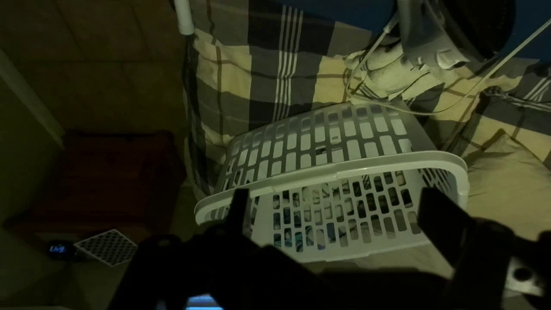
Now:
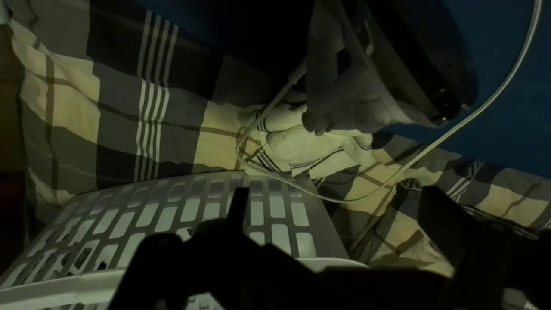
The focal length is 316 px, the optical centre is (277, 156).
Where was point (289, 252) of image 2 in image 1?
[395, 153]
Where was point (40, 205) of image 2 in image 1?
[208, 147]
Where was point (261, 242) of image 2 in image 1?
[374, 148]
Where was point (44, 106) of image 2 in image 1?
[216, 79]
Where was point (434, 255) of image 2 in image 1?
[515, 146]
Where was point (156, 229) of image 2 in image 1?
[301, 149]
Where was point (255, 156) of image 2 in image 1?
[358, 90]
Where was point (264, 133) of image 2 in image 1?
[365, 71]
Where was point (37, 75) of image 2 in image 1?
[211, 60]
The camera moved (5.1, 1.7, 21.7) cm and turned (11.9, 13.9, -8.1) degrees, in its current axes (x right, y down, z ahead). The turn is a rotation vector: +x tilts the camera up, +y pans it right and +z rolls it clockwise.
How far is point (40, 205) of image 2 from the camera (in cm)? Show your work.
Match in image 1: (208, 147)
Lens distortion: small
Corrected for the turn = (208, 147) rotated by (-11.9, -13.9, 8.1) degrees = (117, 199)
Shift in x = 117 - 40 = 77 px
Pixels from centre = 117 - 277 = -160 px
Depth = (focal length * move right - pixels from centre * move ahead) / shift = (316 * 5.1 - (-160) * 21.7) / 77 = (1611.6 - (-3472)) / 77 = 5083.6 / 77 = 66.0 cm
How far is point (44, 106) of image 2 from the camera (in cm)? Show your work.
Match in image 1: (216, 79)
Lens distortion: small
Corrected for the turn = (216, 79) rotated by (-11.9, -13.9, 8.1) degrees = (142, 129)
Shift in x = 142 - 44 = 98 px
Pixels from centre = 142 - 277 = -135 px
Depth = (focal length * move right - pixels from centre * move ahead) / shift = (316 * 5.1 - (-135) * 21.7) / 98 = (1611.6 - (-2929.5)) / 98 = 4541.1 / 98 = 46.3 cm
